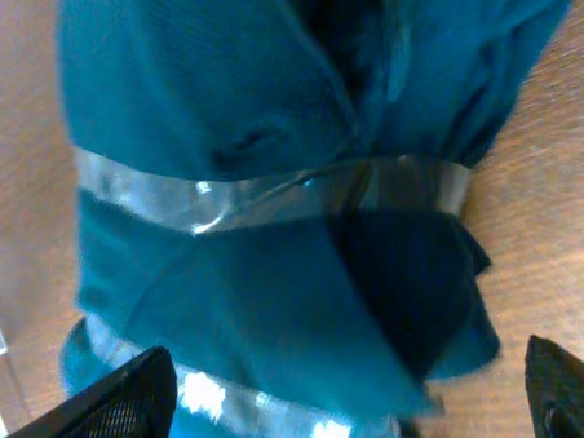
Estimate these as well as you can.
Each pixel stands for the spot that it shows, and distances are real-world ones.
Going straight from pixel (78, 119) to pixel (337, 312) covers 3.4 inches.
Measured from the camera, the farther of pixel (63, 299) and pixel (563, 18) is pixel (63, 299).
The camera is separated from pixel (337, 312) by 3.6 inches.
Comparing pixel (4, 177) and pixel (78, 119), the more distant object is pixel (4, 177).
